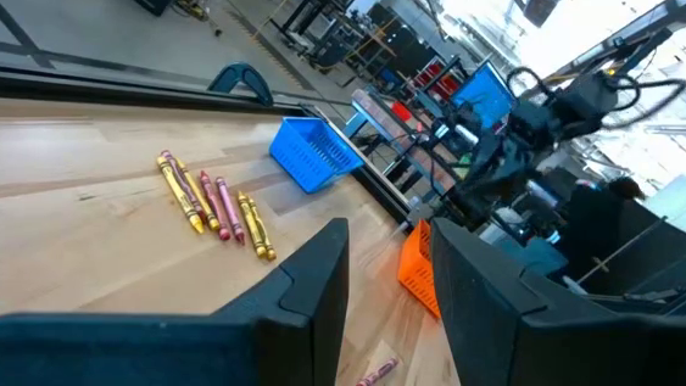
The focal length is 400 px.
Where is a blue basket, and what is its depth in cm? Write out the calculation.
Location: (316, 156)
Endpoints: (282, 123), (338, 178)
Span in the image = sqrt((338 - 282)^2 + (178 - 123)^2) = 78 px
Real span: about 10.9 cm
Distance from the camera = focal length * real span / span in the image = 400 * 10.9 / 78 = 55.9 cm
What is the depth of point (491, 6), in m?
4.169
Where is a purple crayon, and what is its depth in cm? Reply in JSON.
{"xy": [238, 229], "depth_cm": 38.2}
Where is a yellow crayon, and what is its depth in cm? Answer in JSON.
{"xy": [162, 161], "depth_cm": 37.7}
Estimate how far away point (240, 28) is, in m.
4.606
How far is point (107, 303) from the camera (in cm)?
24.4
